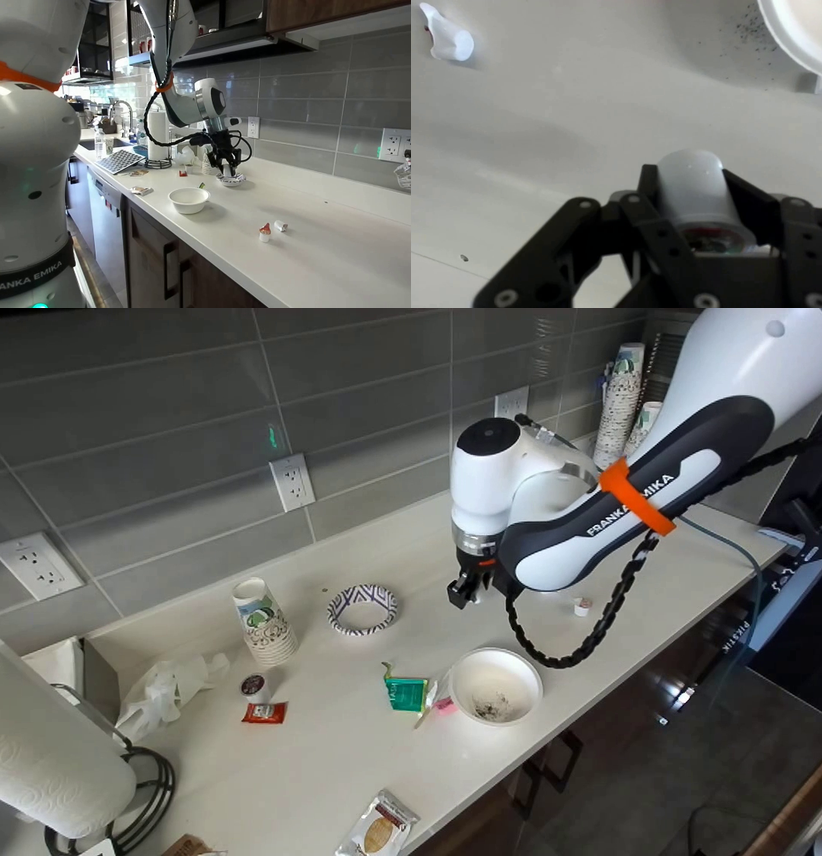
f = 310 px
The Euclidean distance from the surface at column 738, row 275 to the small white tapered plastic pod seen at column 693, row 190 measures 5.5 cm.
The depth of the small white plastic cup seen at column 450, row 41 is 27.3 cm.
The distance from the camera to the small white tapered plastic pod seen at column 693, row 190 is 13.9 cm.
The estimated depth of the round white bowl seen at column 806, row 56 from the camera is 17.9 cm.
Of the surface at column 706, row 16 and the surface at column 648, row 137, nearest the camera position is the surface at column 706, row 16.
Relative to the camera, the surface at column 810, row 263 sits at a depth of 8.1 cm.
The distance separating the small white plastic cup seen at column 450, row 41 and the surface at column 603, row 152 is roughly 16.4 cm.
Looking at the surface at column 603, row 152 and the surface at column 741, row 128, what sits nearer the lens is the surface at column 741, row 128.
